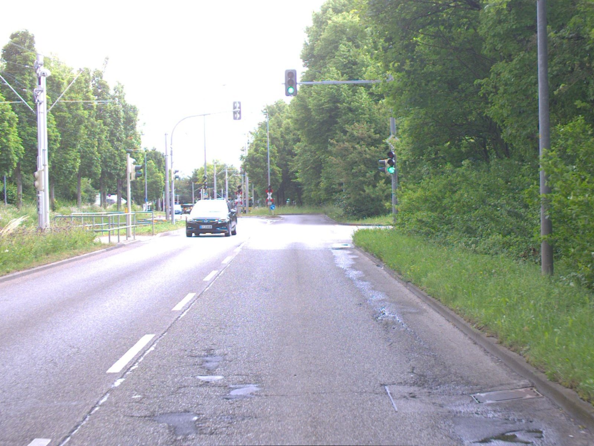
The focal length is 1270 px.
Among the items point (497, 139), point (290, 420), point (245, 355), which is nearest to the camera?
point (290, 420)

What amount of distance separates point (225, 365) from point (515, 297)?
182 inches

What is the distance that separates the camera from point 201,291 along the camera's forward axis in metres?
20.9

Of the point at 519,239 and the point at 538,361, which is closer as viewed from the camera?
the point at 538,361

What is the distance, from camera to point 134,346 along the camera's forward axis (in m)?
13.3

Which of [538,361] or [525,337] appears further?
[525,337]

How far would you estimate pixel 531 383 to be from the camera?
34.6 ft

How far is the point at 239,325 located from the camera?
1539cm

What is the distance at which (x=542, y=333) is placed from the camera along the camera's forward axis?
11787 millimetres

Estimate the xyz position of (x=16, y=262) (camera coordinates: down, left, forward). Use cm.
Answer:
(77, 553, 2515)

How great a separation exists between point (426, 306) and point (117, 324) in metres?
4.77

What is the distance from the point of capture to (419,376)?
11.1m

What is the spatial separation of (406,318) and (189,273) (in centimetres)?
933

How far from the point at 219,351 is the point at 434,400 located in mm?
3470

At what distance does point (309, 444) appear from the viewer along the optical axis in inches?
314

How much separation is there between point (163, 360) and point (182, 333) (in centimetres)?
248

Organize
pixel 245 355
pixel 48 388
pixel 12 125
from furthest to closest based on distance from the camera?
1. pixel 12 125
2. pixel 245 355
3. pixel 48 388

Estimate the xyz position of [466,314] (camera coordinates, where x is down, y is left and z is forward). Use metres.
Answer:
(1.10, -2.05, 15.33)

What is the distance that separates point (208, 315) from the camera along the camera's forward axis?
16597 mm

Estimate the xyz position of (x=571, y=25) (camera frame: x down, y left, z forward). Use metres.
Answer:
(-3.53, -4.97, 22.94)

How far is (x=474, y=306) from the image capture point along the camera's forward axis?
15240 mm

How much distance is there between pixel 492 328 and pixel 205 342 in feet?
9.98
